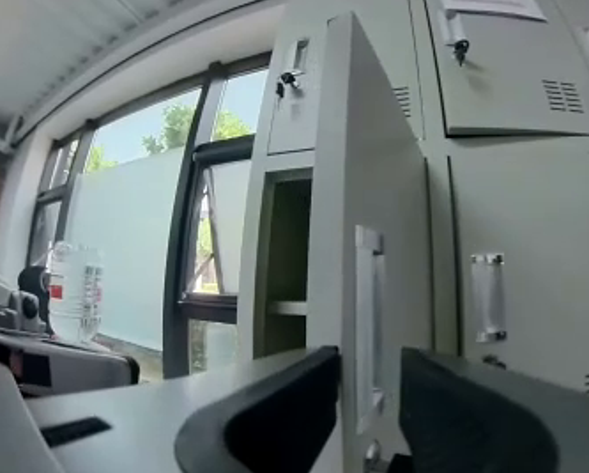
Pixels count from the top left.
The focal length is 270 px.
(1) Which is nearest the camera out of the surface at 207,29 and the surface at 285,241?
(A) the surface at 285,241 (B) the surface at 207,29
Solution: (A) the surface at 285,241
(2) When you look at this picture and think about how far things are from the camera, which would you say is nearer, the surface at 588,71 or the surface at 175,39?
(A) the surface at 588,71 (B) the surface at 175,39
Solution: (A) the surface at 588,71
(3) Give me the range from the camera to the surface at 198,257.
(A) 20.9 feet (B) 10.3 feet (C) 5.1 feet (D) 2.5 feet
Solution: (C) 5.1 feet
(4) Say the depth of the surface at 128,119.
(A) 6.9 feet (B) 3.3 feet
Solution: (A) 6.9 feet
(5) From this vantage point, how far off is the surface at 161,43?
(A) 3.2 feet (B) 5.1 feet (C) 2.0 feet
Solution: (B) 5.1 feet
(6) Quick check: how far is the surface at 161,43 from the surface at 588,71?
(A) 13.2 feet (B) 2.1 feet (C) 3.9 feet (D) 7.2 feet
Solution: (D) 7.2 feet
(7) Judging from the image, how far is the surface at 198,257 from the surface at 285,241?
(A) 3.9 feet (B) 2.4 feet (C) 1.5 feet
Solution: (A) 3.9 feet
